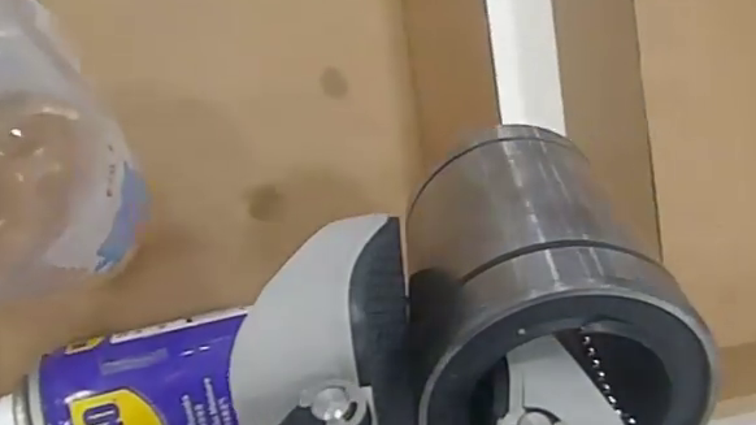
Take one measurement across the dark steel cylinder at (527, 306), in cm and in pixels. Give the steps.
Actual size ≈ 5.0 cm
Endpoints: (410, 321), (677, 288)
Size in pixels = √((677 − 410)² + (321 − 288)²) = 269 px
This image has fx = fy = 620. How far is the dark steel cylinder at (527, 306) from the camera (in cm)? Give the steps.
Depth = focal length × actual size / size in pixels = 620 × 5.0 / 269 = 11.5 cm
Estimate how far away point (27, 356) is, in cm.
21.3
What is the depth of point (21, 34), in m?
0.102
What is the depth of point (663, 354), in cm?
11.2
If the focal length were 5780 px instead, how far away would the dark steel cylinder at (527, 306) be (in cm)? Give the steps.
Depth = focal length × actual size / size in pixels = 5780 × 5.0 / 269 = 107.4 cm
